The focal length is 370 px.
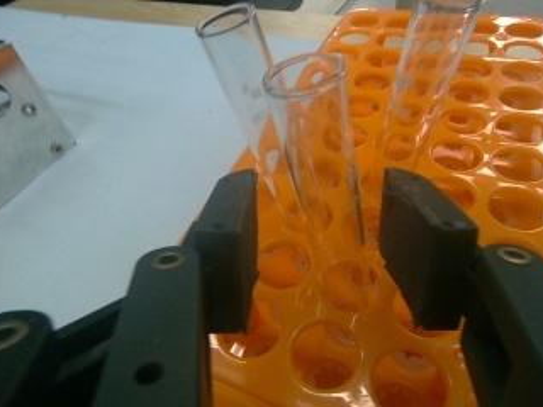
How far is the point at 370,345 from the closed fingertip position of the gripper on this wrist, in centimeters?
3.6

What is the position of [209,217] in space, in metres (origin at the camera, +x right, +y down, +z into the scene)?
(-0.013, 0.003, 0.081)

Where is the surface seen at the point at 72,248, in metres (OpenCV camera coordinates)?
(-0.106, 0.024, 0.203)

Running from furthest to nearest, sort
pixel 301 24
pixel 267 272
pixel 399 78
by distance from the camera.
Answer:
pixel 301 24 → pixel 267 272 → pixel 399 78

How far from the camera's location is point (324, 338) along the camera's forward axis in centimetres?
10.3

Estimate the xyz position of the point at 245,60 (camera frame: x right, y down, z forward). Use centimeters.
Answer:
(-0.6, -3.4, 8.9)

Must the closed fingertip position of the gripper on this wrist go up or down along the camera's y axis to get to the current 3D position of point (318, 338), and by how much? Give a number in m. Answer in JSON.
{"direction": "down", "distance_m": 0.031}

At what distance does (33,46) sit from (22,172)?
23.1cm

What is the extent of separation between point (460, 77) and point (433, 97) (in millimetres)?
96

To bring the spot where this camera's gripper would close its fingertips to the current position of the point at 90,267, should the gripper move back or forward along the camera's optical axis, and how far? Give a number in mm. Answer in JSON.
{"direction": "forward", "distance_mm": 82}

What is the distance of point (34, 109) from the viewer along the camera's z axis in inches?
9.24

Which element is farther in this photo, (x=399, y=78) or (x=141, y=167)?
(x=141, y=167)

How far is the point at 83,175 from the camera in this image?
0.796 ft

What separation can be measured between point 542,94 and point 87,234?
0.237m

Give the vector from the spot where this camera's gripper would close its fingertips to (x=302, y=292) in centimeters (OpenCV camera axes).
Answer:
(-0.6, 2.1, 0.0)

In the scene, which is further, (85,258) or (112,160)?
(112,160)

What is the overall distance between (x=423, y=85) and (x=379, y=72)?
0.098 metres

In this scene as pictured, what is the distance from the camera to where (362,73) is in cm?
18.8

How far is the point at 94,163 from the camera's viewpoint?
24.9 cm

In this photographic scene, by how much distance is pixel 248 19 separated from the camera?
8.5cm

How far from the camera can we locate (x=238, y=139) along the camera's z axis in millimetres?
246

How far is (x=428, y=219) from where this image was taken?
0.227ft

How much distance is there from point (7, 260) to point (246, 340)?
0.166m

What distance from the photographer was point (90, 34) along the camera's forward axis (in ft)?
1.301

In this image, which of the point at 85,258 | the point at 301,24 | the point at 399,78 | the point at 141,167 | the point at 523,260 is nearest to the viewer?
the point at 523,260

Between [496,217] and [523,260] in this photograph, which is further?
[496,217]
